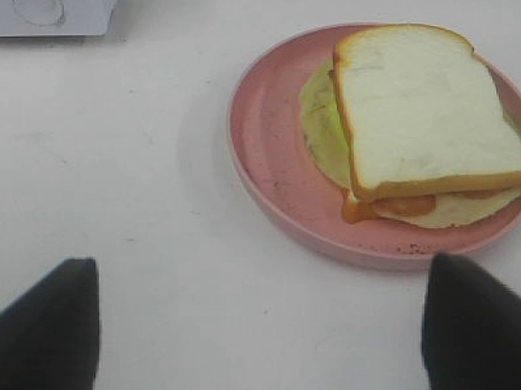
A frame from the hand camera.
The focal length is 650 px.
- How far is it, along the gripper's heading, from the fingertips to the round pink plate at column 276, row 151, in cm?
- 32.2 cm from the fingertips.
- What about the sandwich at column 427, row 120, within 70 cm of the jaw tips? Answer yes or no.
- yes
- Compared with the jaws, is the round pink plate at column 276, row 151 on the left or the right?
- Right, as far as I can tell.
